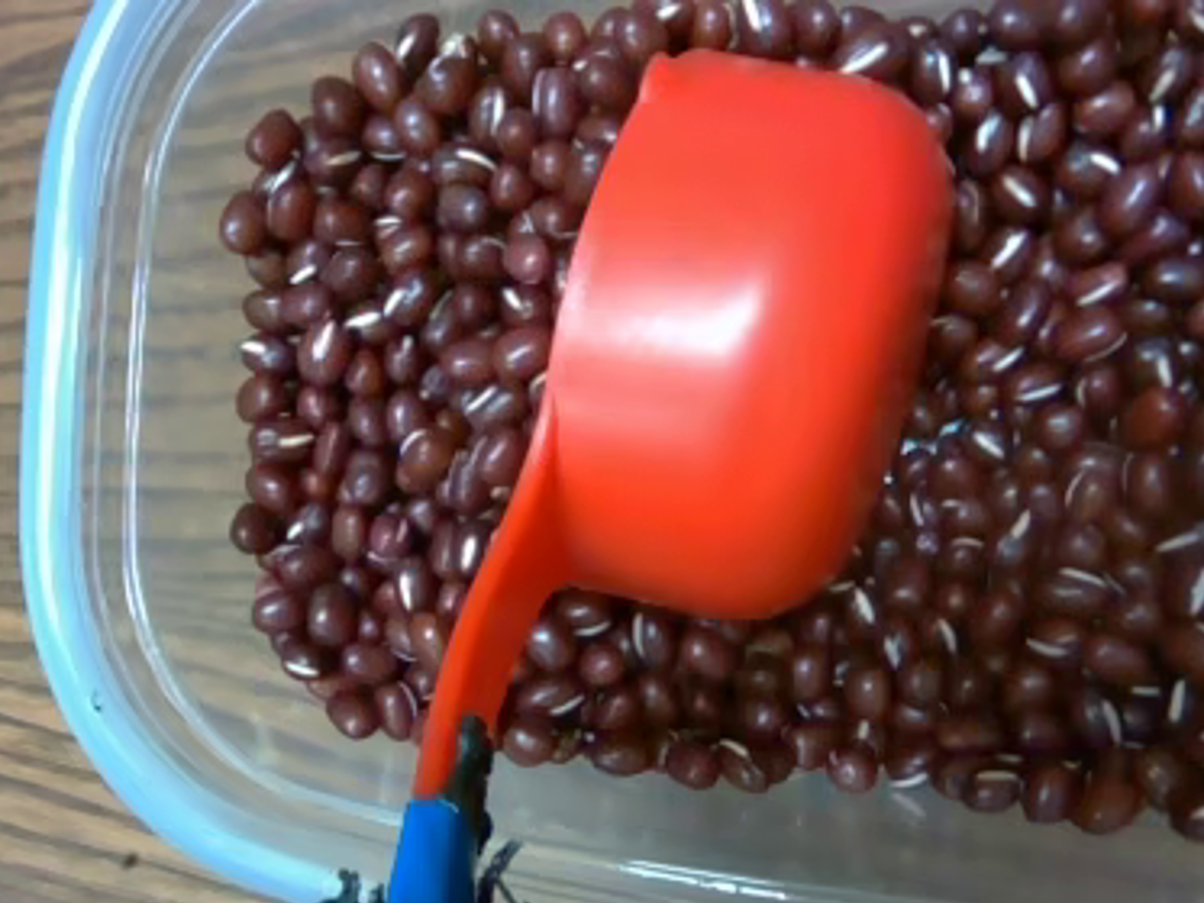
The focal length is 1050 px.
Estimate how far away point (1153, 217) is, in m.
0.115
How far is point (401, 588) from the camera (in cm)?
13.1
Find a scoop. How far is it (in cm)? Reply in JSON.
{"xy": [766, 224], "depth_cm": 9.9}
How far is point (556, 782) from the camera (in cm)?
17.3
